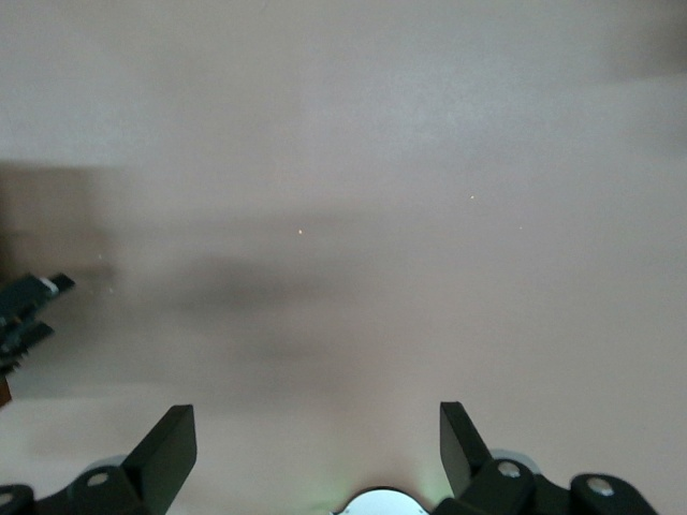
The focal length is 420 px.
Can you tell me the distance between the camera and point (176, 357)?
0.677 meters

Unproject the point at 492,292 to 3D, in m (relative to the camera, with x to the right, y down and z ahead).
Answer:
(0.215, 0.049, 0.611)

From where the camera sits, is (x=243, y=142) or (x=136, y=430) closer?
(x=243, y=142)

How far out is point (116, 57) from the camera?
558mm

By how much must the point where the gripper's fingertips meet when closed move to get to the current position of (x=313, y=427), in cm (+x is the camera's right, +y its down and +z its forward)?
(-4.3, 22.3, 53.1)

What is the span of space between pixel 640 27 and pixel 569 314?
38.4cm

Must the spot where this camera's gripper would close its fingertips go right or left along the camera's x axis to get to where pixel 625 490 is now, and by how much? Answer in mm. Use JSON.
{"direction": "right", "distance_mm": 74}

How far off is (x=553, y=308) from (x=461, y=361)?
0.516 ft

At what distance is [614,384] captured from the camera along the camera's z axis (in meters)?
0.636

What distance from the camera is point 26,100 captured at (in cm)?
58.1

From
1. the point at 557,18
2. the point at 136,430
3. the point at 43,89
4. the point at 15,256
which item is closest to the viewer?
the point at 557,18

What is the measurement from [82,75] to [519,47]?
58.5 centimetres

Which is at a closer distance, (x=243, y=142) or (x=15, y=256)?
(x=243, y=142)

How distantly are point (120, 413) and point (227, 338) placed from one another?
25.2 centimetres

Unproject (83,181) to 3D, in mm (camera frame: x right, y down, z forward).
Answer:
(-388, -114, 608)

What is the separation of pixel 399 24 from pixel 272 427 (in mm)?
640

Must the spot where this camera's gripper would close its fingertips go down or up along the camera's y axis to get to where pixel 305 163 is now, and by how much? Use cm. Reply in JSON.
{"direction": "up", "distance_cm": 19.3}

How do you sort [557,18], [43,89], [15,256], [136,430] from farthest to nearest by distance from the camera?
[136,430] → [15,256] → [43,89] → [557,18]

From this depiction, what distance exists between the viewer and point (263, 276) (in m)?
0.629

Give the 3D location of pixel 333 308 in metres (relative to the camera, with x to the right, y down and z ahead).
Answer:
(-0.020, 0.075, 0.635)

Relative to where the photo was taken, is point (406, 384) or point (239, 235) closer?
point (239, 235)

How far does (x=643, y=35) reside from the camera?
1.672ft

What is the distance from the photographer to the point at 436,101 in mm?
546

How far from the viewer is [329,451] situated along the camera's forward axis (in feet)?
2.315

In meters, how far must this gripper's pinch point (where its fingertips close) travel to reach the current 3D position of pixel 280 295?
0.480

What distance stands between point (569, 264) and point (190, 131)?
56.9 centimetres

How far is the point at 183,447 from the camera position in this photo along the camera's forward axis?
0.456ft
